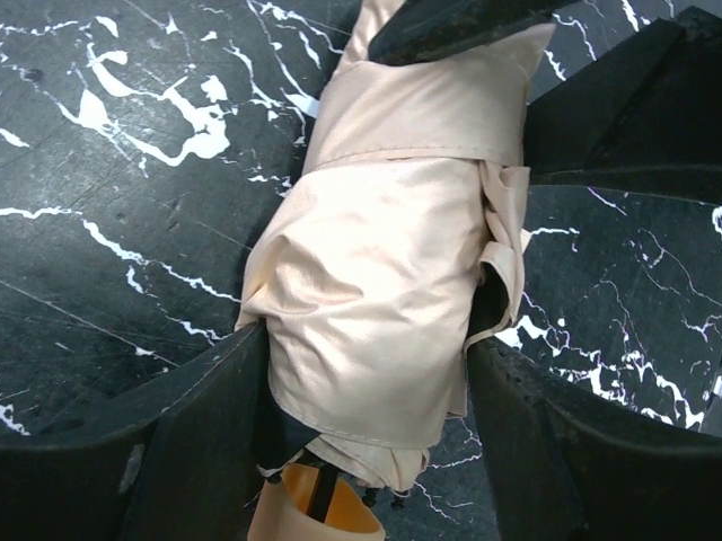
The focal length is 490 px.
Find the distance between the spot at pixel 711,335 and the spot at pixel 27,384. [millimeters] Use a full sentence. As the crow flies, the spot at pixel 711,335 to the spot at pixel 27,384 is 341 millimeters.
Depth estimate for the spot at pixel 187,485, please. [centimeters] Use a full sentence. From the lens, the spot at pixel 187,485 is about 8.8 centimeters away.
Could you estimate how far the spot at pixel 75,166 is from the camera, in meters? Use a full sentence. In camera coordinates, the spot at pixel 75,166 has a depth of 0.129 meters.
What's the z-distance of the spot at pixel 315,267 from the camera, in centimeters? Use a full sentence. In camera coordinates, the spot at pixel 315,267 has a depth of 11.6 centimeters.
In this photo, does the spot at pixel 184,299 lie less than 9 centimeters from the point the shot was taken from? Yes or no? no
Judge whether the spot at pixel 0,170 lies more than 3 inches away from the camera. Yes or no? yes
